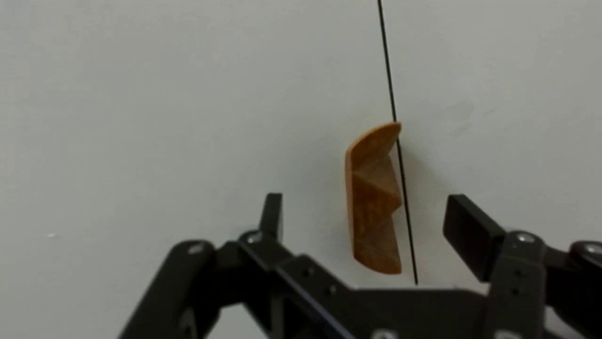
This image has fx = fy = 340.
### Where along the depth axis is the white countertop at (x=141, y=117), counting from the camera?
Options: 13 inches | 25 inches | 7 inches
7 inches

### Q: distance between the white countertop at (x=141, y=117) and the notched brown block at (x=373, y=202)?
Options: 2 inches | 8 inches | 5 inches | 3 inches
5 inches

### What's the z-distance of the spot at pixel (x=21, y=69) from the camera?
Options: 2 inches | 1 inch | 7 inches | 4 inches
7 inches

